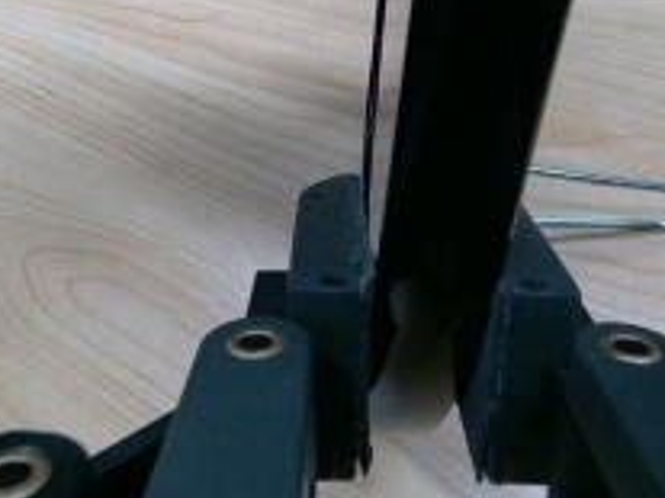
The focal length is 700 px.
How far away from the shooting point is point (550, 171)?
0.200 meters

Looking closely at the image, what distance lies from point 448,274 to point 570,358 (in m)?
0.016

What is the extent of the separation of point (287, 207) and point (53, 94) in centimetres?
12.7

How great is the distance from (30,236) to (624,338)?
188 mm

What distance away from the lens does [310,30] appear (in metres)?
0.281

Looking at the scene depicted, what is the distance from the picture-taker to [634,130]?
209 millimetres

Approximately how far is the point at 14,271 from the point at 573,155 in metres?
0.167

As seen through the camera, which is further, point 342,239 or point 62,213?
point 62,213

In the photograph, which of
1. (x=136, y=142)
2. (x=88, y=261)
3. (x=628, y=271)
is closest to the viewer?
(x=628, y=271)

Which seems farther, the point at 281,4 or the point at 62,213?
the point at 281,4

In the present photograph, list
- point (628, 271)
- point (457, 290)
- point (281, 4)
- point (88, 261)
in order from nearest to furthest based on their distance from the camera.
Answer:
1. point (457, 290)
2. point (628, 271)
3. point (88, 261)
4. point (281, 4)

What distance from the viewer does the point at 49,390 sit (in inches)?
6.79

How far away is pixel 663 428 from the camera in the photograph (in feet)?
0.198

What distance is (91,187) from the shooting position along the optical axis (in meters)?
0.227

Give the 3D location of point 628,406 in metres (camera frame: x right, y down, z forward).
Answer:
(0.027, 0.014, 0.064)

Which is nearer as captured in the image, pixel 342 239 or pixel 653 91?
pixel 342 239

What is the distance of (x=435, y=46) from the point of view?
0.212 feet

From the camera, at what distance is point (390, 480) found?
0.473 ft

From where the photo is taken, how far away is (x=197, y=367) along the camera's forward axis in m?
0.070

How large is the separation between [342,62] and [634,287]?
140 mm

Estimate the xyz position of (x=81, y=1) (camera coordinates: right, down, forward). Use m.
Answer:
(-0.121, -0.120, 0.333)

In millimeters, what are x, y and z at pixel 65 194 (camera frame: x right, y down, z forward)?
(-86, -18, 227)

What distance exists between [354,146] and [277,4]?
4.39 inches
